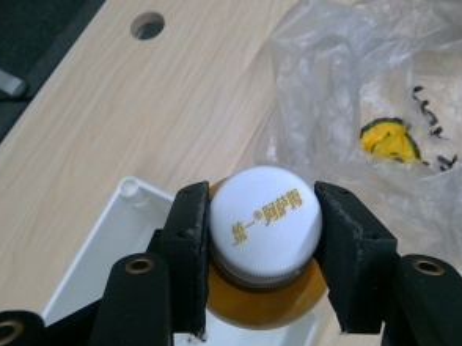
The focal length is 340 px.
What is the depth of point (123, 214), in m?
0.326
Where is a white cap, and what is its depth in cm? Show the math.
Location: (266, 224)
Edge pixels: (265, 167), (265, 285)
Apparent size = 285 − 167 = 118 px
True size ≈ 3.2 cm
Depth = focal length × true size / apparent size = 340 × 3.2 / 118 = 9.2 cm
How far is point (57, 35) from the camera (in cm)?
139.3
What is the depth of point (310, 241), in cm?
9.2
